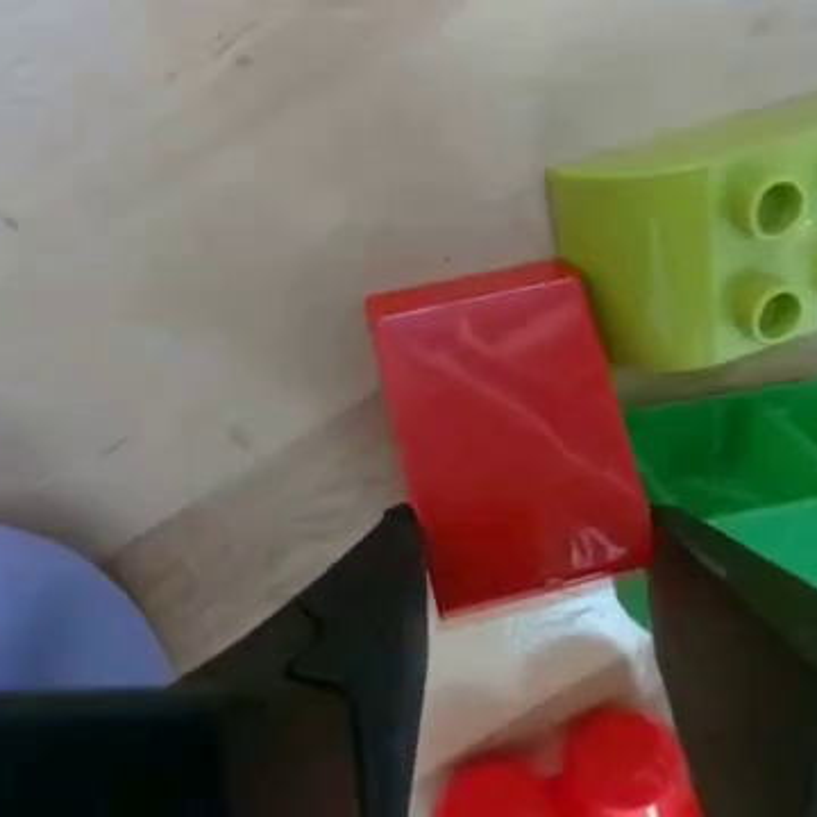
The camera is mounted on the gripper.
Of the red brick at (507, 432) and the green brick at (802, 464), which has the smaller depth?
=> The red brick sits closer.
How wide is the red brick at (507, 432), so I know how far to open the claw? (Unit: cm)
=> I'd put it at 3.1 cm.
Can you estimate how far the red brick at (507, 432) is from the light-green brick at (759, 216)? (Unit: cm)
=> Around 4.6 cm, point to point.
